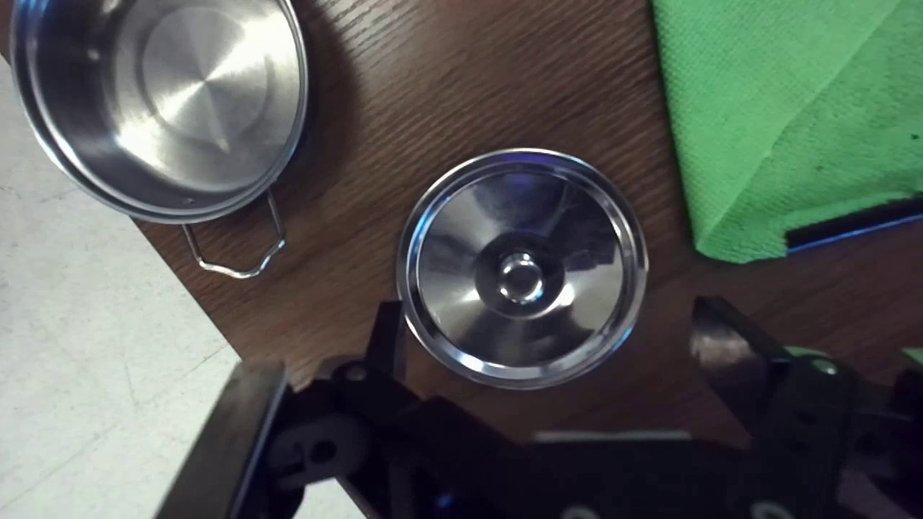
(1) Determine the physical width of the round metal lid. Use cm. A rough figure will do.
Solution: 9
